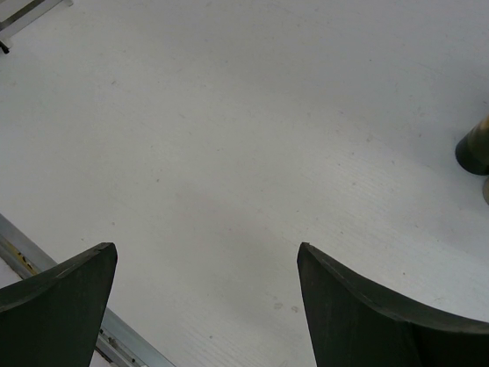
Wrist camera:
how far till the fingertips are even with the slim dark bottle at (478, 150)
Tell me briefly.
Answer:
Estimated 14.4 centimeters.
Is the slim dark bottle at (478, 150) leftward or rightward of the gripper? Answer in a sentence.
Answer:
That's right.
